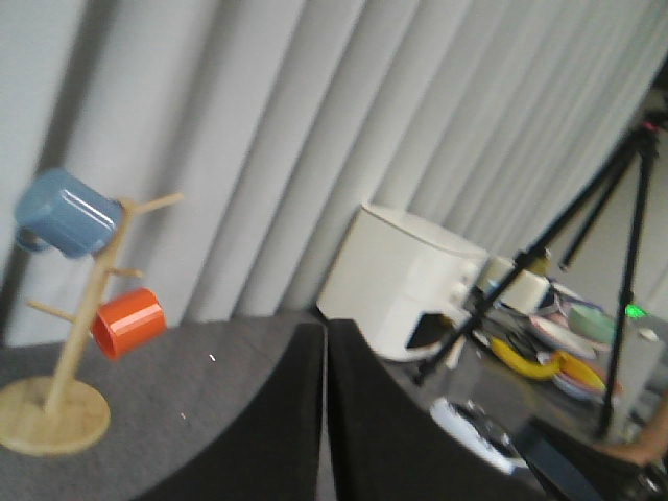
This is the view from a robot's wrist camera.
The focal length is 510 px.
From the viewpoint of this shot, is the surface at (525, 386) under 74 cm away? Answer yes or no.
no

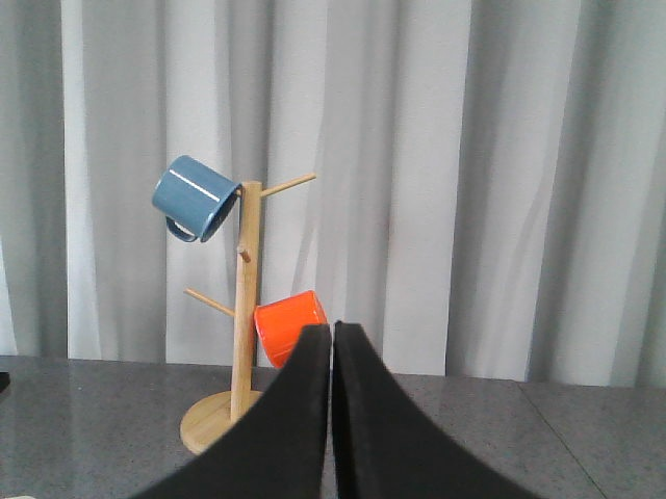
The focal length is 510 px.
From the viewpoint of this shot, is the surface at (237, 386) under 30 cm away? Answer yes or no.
no

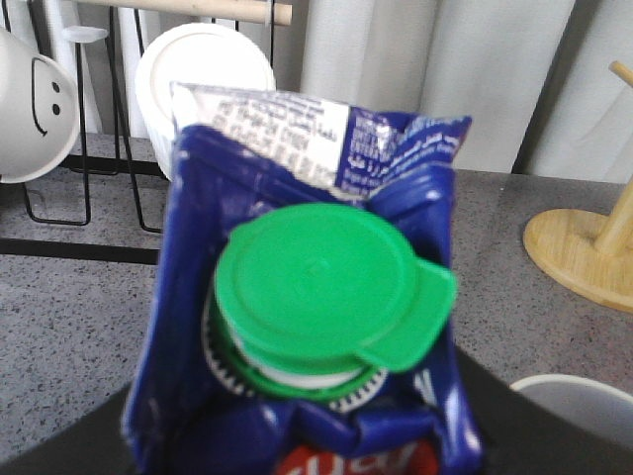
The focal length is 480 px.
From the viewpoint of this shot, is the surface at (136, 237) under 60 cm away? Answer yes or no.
yes

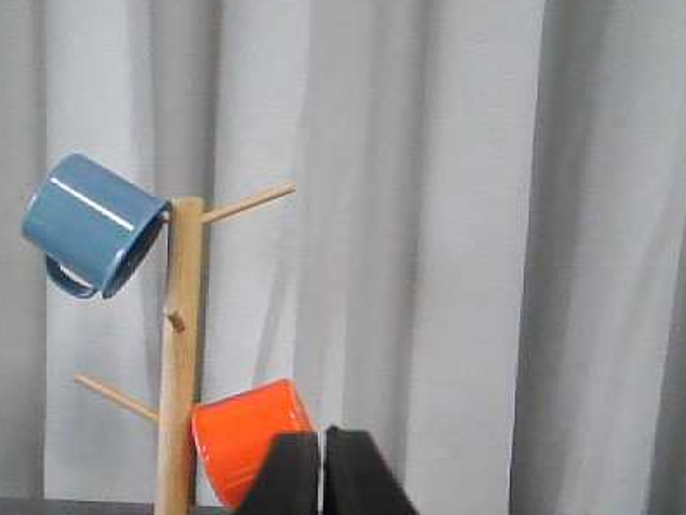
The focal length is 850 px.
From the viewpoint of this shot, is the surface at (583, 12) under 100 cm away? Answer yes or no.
yes

